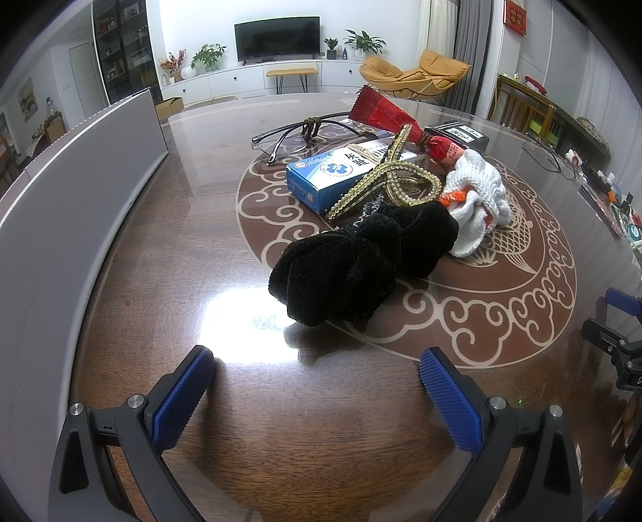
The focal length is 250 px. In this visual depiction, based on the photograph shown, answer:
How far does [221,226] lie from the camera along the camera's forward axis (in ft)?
0.59

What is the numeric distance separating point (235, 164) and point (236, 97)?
2696 millimetres

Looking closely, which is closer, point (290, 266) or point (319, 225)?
point (290, 266)

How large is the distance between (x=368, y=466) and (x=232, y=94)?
3036 millimetres

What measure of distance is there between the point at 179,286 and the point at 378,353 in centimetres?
13.1

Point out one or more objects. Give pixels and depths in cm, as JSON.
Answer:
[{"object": "blue box", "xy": [333, 173], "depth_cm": 17.6}, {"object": "desk", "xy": [193, 225], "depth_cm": 18.3}, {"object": "black velvet pouch", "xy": [361, 265], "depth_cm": 11.0}, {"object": "gold beaded hair clip", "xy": [385, 177], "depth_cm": 16.2}]

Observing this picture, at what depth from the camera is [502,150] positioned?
0.31 metres

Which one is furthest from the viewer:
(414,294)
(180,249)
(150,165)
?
(150,165)

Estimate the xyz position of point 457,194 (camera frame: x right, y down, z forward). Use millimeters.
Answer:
(108, -62, 157)

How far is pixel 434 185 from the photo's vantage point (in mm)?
156

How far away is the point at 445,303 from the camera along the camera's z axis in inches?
5.52

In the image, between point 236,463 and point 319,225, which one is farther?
point 319,225

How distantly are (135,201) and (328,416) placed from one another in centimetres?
27.7

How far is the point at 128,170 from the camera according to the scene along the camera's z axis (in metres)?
0.19

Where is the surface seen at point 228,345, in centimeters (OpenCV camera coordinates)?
(-4.7, 3.7, 12.7)

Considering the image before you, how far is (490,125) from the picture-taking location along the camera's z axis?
1.337ft

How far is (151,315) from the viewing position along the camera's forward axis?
0.14 metres

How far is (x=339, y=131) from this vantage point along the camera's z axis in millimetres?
282
